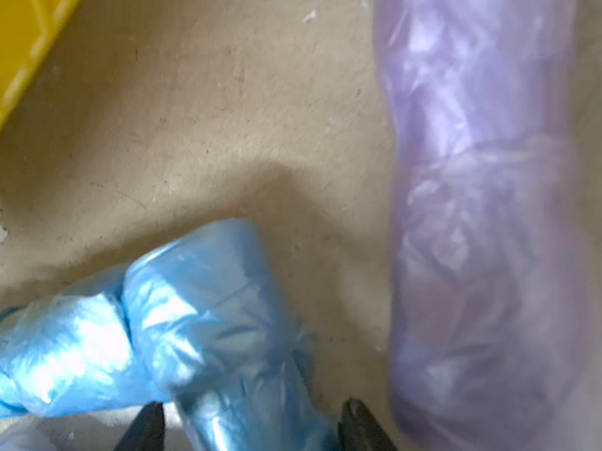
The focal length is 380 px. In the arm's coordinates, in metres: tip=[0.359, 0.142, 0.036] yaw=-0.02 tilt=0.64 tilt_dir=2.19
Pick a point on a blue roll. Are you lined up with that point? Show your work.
Blue roll: at (239, 339)
Where the gripper would land, going straight down: (252, 423)
Offset right in the image ≈ 0.000 m
Offset up in the image ≈ 0.021 m
Image right, in the arm's axes = (cos(yaw), sin(yaw)) = (cos(-0.02), sin(-0.02)) = (1.000, -0.020)
Image up, in the arm's axes = (-sin(yaw), cos(yaw)) = (0.020, 1.000)
Move = offset right × image right + offset up × image up = 0.000 × (1.000, -0.020) + 0.021 × (0.020, 1.000) = (0.000, 0.021) m
New position = tip + move = (0.359, 0.142) + (0.000, 0.021) = (0.359, 0.163) m
Distance to move = √(0.000² + 0.021²) = 0.021 m
Lined up (within 0.02 m)? 0.021 ≥ 0.02, so no
